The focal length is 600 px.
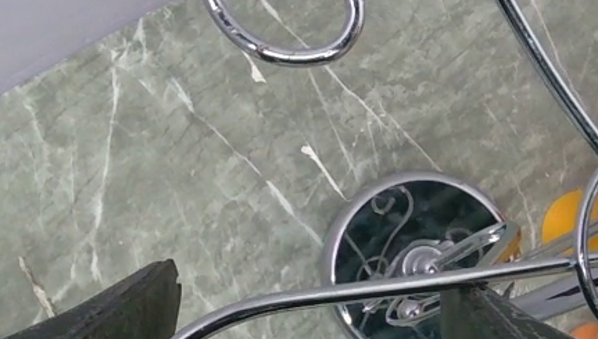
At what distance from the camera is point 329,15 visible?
0.494m

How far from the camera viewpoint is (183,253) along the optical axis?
0.444 meters

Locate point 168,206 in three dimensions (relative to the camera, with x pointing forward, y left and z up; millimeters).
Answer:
(452, 97, -28)

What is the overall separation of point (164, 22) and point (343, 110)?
0.158m

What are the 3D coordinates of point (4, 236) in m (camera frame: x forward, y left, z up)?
(0.444, 0.213, -0.049)

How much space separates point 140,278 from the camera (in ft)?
0.423

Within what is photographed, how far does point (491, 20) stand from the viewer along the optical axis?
1.635 ft

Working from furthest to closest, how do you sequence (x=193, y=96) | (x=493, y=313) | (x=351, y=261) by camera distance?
(x=193, y=96) > (x=351, y=261) > (x=493, y=313)

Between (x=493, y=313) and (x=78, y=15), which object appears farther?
(x=78, y=15)

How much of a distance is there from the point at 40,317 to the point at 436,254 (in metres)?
0.290

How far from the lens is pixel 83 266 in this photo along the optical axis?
0.440 meters

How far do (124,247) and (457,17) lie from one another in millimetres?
322

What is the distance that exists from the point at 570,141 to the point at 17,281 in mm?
436

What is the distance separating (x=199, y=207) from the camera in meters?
0.452

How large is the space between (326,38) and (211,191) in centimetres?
15.4

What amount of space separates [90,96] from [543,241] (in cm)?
36.6

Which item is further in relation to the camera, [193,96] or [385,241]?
[193,96]

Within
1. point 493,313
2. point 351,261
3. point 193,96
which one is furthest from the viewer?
point 193,96

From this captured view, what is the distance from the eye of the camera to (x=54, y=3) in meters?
0.431

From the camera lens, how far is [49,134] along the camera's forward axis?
0.463 meters

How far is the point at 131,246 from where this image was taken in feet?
1.457

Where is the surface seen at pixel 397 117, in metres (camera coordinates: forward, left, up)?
(0.475, -0.079, 0.041)
